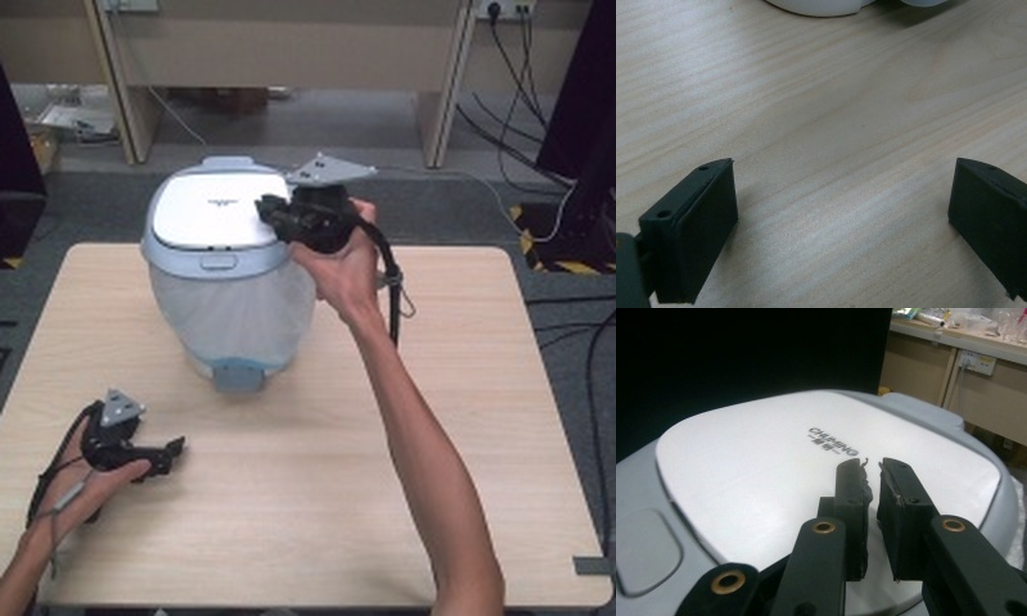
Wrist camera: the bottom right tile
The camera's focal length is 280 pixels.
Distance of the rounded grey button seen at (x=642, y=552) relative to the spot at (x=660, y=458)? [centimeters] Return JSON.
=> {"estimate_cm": 5.4}
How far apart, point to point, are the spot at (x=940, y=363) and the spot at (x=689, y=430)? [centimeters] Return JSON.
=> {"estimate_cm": 150.3}
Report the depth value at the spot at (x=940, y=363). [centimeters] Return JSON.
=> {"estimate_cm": 141.3}
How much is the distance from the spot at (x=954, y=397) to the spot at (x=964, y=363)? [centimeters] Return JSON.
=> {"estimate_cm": 18.8}
